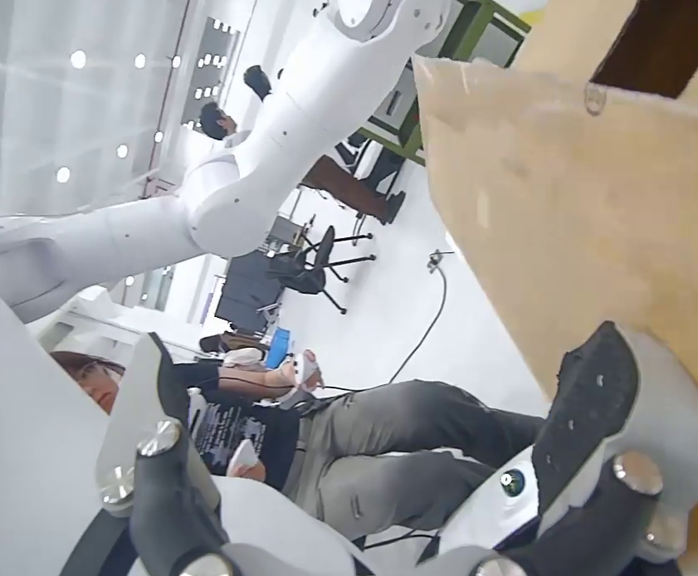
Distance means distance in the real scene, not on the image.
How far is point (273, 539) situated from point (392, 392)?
0.639m

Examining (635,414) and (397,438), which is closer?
(635,414)

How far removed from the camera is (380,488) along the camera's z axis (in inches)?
32.86

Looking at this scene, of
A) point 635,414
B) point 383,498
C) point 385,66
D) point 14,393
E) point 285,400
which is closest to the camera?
point 635,414

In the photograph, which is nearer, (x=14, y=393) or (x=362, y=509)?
(x=14, y=393)

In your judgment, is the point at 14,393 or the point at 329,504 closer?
the point at 14,393

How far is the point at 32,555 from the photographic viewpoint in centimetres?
27.8

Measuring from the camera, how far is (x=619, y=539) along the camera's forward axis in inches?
2.19

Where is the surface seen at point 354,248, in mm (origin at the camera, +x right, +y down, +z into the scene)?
(26, -380, 4067)

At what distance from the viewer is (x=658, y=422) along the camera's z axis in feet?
0.215

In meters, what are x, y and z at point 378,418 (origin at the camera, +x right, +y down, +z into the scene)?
(0.064, 0.327, 0.960)

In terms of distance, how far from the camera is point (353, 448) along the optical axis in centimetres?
97.1

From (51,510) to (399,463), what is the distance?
0.692 metres

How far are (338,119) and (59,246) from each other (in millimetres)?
336

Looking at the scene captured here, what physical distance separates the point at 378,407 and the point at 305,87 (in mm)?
762

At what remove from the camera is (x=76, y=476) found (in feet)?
1.057

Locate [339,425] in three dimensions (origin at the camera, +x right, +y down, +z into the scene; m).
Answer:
(-0.032, 0.357, 1.001)

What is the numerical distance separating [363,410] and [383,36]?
817mm

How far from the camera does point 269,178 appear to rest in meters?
0.458

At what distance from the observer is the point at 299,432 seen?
102.0 centimetres

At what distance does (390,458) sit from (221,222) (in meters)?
0.684

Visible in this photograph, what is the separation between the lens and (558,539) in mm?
57

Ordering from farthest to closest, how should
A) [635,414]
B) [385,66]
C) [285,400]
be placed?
[285,400], [385,66], [635,414]
